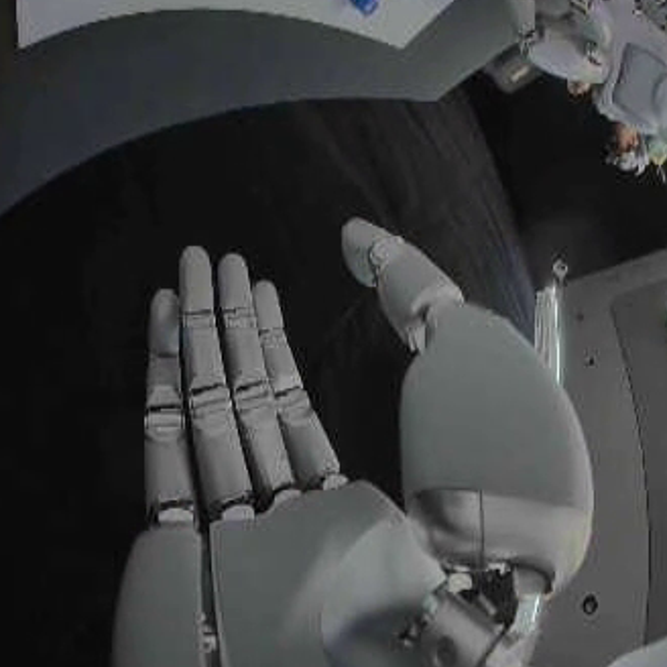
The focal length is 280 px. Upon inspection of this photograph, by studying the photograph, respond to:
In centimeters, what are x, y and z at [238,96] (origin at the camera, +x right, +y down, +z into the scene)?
(-9.1, -17.7, 21.4)

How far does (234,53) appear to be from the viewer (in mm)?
164

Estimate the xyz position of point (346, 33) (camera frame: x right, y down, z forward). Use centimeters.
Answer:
(1.0, -24.0, 21.2)

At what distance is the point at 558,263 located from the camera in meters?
2.24

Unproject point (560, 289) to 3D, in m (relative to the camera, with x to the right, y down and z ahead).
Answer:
(2.448, -0.368, 2.355)

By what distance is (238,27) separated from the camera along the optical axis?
5.62 inches

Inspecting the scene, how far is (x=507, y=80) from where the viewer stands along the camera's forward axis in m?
1.15

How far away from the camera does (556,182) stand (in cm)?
182.1

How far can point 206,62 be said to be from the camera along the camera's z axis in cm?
15.4

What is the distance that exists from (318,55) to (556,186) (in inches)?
106.62

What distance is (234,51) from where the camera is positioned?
16.2cm

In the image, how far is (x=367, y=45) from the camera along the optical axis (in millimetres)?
250

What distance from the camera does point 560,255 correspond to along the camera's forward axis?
216.4 cm
